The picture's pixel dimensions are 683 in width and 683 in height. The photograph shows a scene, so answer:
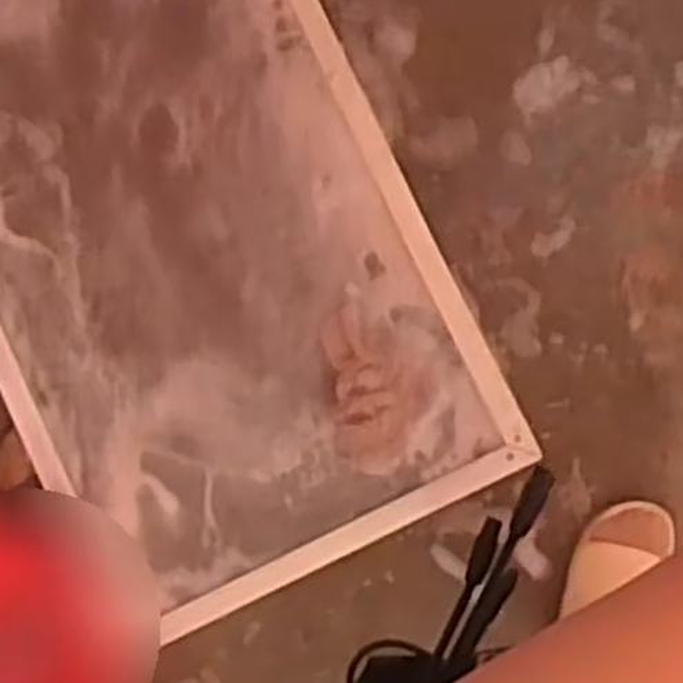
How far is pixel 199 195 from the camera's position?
52.95 inches

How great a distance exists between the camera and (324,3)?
1332 millimetres

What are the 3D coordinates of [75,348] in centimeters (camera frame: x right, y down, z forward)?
(-32.7, 0.9, 136.4)

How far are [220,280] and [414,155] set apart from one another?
281mm

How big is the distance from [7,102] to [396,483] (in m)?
0.674

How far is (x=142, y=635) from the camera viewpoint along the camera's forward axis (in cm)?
149.4

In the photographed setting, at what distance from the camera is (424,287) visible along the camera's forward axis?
4.281ft

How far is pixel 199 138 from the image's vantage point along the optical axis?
1350mm

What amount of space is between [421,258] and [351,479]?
11.00 inches

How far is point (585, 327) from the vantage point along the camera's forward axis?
1.287m

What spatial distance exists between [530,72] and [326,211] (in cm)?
29.6

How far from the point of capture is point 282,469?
1326mm

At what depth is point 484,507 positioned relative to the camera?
4.280 feet

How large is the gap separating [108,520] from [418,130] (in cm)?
61.1

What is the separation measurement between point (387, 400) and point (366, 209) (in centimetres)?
23.4

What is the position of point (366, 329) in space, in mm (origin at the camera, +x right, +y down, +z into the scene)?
(31, -15, 1313)

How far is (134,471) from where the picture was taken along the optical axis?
134.3 centimetres

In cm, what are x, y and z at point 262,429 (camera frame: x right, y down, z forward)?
(-9.4, 10.8, 132.7)
